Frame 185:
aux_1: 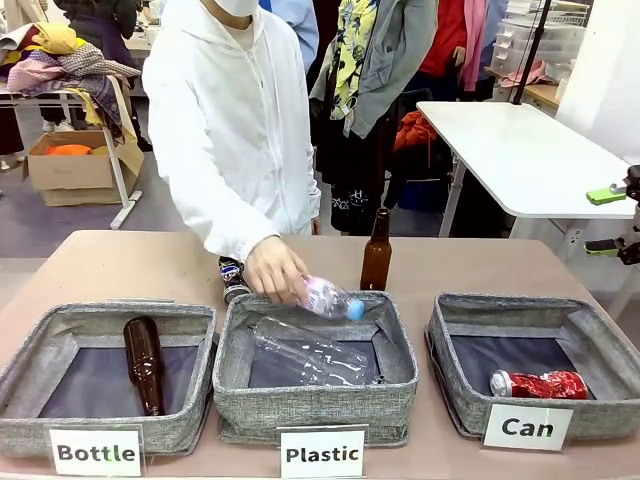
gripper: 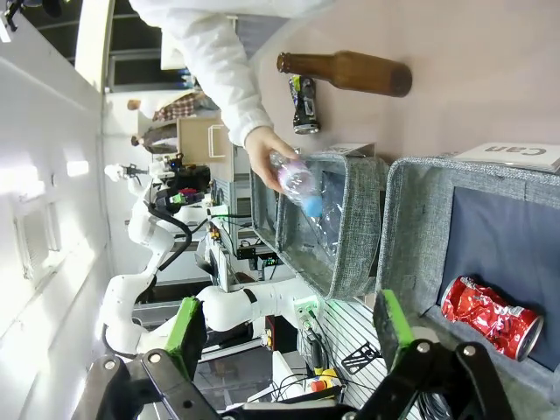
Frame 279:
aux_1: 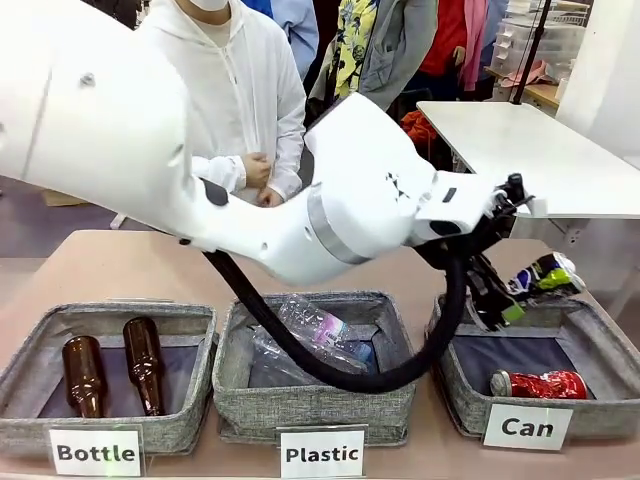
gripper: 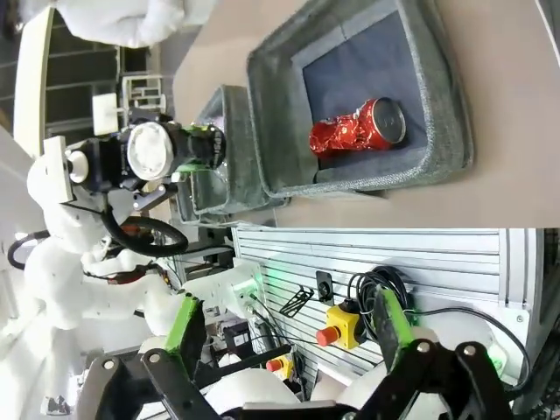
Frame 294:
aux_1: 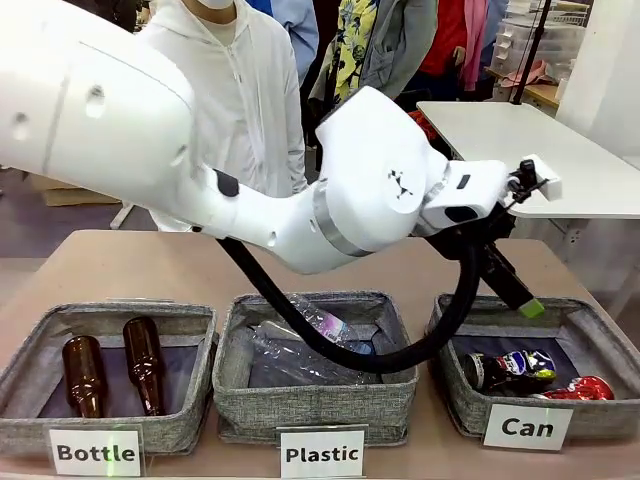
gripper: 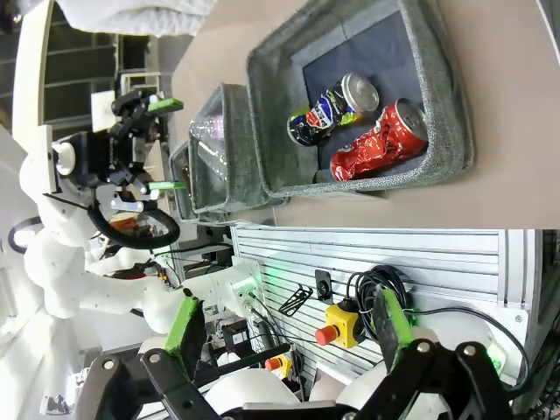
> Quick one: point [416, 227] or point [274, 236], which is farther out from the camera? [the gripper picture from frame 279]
point [274, 236]
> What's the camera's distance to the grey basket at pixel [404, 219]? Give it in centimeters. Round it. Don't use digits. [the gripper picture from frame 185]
thirty-seven centimetres
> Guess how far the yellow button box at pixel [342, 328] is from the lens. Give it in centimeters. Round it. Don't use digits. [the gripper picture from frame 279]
sixty-two centimetres
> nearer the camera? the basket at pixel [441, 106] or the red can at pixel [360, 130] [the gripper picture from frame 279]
the basket
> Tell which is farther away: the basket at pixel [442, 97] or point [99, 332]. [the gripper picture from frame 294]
point [99, 332]
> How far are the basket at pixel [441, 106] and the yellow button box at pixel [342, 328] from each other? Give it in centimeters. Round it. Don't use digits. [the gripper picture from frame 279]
fifty-one centimetres
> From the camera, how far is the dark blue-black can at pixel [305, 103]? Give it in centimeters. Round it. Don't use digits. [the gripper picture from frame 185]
sixty-six centimetres
